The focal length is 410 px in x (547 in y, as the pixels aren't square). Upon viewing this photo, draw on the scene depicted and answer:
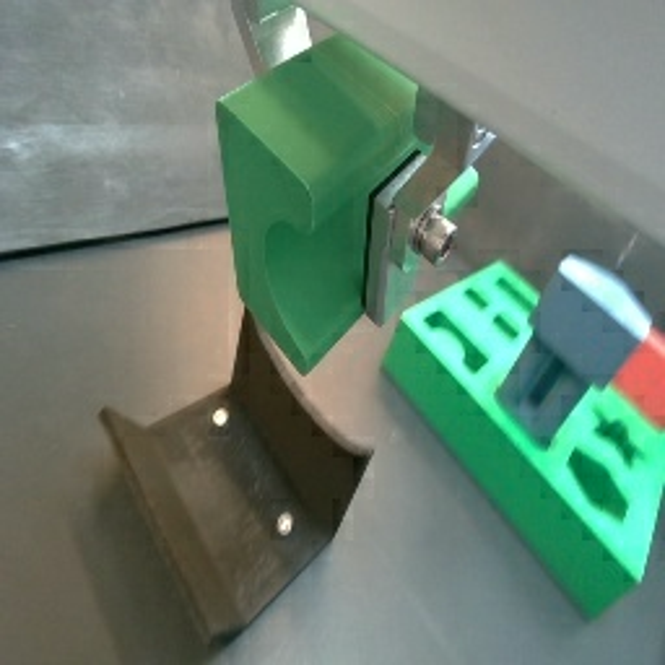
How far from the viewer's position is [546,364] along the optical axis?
0.33 m

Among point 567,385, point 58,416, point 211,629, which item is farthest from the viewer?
point 567,385

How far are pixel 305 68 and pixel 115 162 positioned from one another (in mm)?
338

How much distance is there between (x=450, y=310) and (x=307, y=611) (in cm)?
26.2

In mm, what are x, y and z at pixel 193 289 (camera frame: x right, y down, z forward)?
(-124, -31, 383)

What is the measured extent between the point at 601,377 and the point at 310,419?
0.677ft

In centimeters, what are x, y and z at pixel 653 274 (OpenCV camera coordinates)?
(39.2, -5.2, 47.9)

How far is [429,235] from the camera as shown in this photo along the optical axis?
11.4cm

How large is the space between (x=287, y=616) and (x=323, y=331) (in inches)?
6.39

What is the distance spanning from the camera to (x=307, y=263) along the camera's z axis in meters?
0.14

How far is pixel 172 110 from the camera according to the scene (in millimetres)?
430

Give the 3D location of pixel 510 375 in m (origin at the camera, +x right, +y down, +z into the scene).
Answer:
(0.155, 0.027, 0.338)

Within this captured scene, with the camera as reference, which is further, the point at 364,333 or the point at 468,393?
the point at 364,333

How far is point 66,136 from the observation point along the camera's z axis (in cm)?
35.9

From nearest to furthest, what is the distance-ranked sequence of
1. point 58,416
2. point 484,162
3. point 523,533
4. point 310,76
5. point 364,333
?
point 310,76, point 58,416, point 523,533, point 364,333, point 484,162

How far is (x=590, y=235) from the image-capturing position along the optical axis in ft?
1.69

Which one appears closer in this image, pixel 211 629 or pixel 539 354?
pixel 211 629

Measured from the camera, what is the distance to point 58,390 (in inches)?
10.89

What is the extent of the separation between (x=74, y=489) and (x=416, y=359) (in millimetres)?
276

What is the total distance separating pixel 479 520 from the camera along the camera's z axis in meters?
0.33

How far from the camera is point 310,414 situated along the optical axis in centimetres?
26.1

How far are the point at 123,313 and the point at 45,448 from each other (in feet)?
0.36

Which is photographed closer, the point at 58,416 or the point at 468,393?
the point at 58,416
